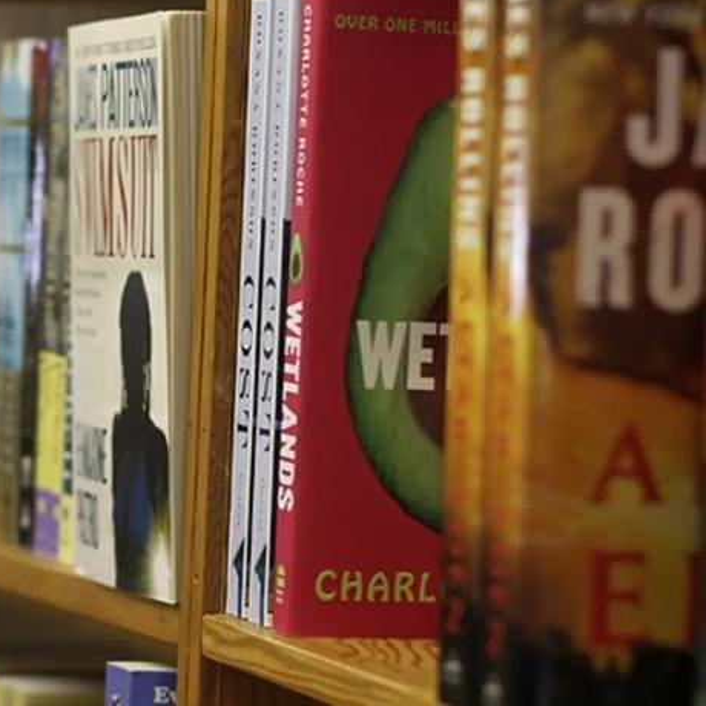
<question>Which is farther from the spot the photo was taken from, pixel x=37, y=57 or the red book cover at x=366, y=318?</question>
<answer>pixel x=37, y=57</answer>
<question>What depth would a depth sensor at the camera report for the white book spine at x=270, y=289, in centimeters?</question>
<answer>112.7 cm</answer>
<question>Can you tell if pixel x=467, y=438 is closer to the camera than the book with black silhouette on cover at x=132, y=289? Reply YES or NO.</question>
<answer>YES</answer>
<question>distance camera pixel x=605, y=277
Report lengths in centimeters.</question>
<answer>99.7 cm</answer>
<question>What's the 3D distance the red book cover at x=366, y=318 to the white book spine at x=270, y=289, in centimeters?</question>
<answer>3.3 cm</answer>
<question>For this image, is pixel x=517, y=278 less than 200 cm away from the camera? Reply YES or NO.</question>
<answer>YES</answer>
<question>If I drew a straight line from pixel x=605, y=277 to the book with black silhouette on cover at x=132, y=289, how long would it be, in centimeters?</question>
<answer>25.3 cm</answer>
